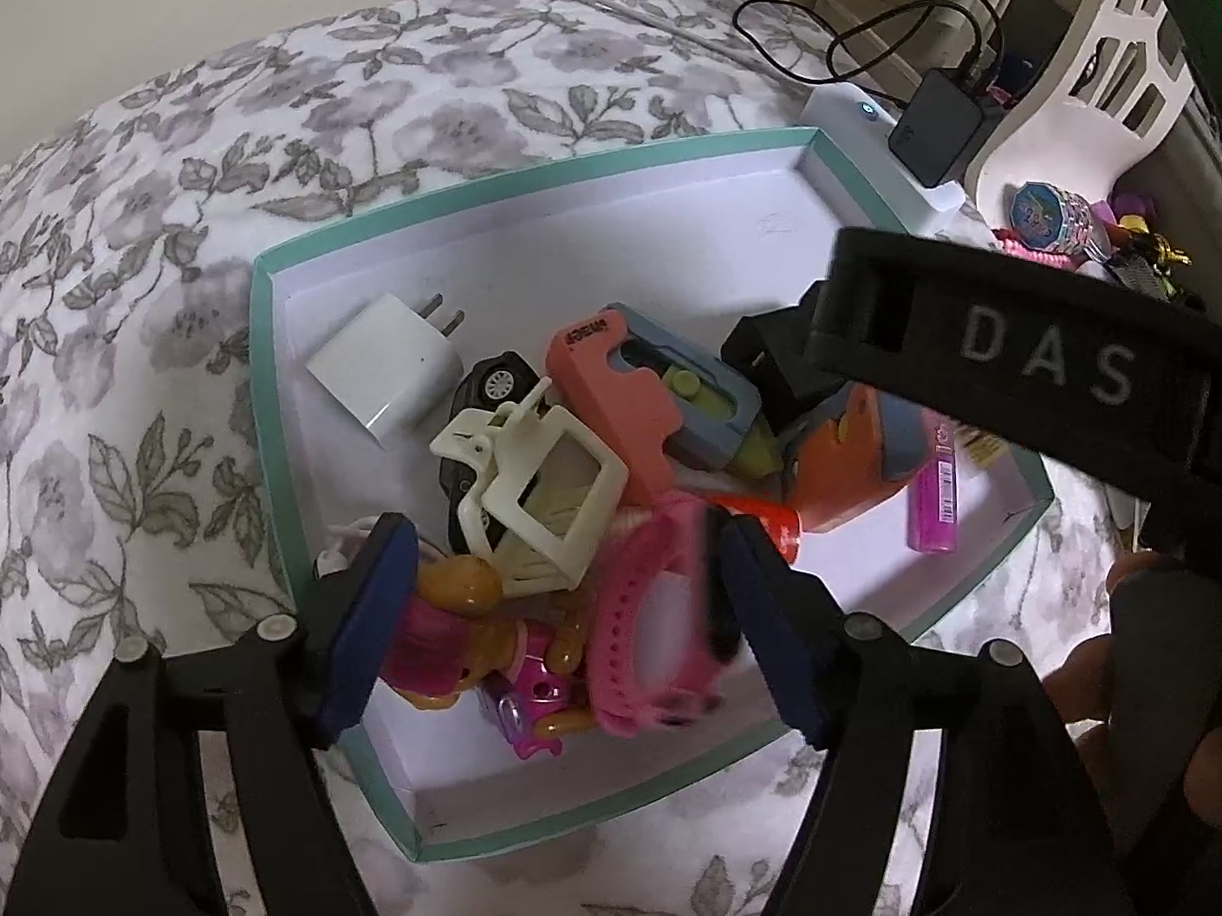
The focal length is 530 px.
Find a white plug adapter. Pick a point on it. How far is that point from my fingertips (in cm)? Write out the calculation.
Where the fingertips would meet: pixel (564, 524), depth: about 13.1 cm
White plug adapter: pixel (386, 371), depth: about 17.5 cm
Ahead = object depth - fingertip depth = 17.5 - 13.1 = 4.4 cm
Right of the fingertips: about -6.1 cm
Down from the fingertips: about -4.0 cm
Total distance = sqrt(ahead^2 + right^2 + down^2) = sqrt(4.4^2 + (-6.1)^2 + (-4.0)^2) = 8.5 cm
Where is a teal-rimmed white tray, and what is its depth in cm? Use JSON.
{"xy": [267, 345], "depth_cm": 18.6}
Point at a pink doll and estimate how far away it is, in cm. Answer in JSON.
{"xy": [438, 622], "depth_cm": 11.4}
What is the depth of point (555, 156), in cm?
26.3
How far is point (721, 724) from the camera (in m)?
0.154
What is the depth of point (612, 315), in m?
0.196
